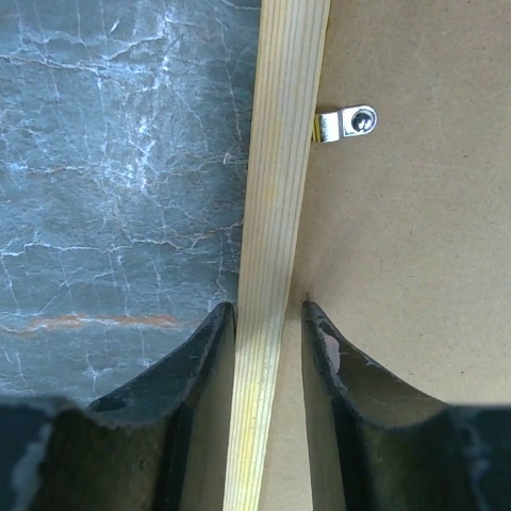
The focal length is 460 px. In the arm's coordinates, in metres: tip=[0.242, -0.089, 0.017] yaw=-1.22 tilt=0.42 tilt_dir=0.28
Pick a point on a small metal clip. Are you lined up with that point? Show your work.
Small metal clip: pixel (346, 122)
Spot straight below the gripper: (267, 314)
Gap right in the picture ~ 0.022 m
Gap up in the picture ~ 0.060 m
Picture right, in the arm's axes = (cos(yaw), sin(yaw)) = (cos(-1.22), sin(-1.22)) = (0.344, -0.939)
Picture up, in the arm's axes = (-sin(yaw), cos(yaw)) = (0.939, 0.344)
Move = gap right * picture right + gap up * picture up = 0.022 * (0.344, -0.939) + 0.060 * (0.939, 0.344) = (0.064, 0.000) m
New position = tip + move = (0.242, -0.089) + (0.064, 0.000) = (0.306, -0.089) m
Length of the move = sqrt(0.064**2 + 0.000**2) = 0.064 m
Lined up (within 0.02 m)? 0.064 >= 0.02, so no
